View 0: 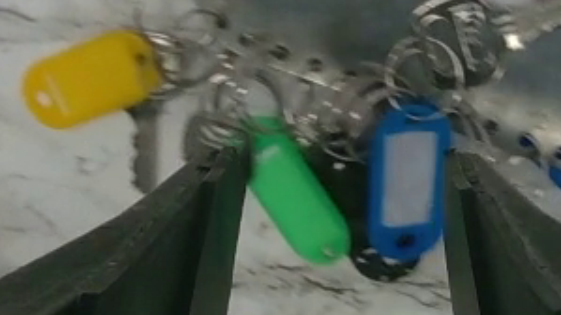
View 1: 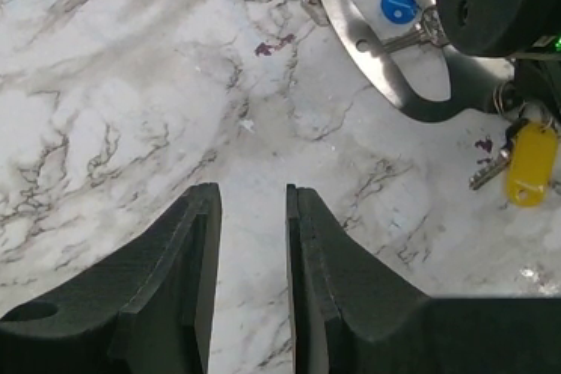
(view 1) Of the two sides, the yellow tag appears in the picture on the right.
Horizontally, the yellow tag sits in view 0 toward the left.
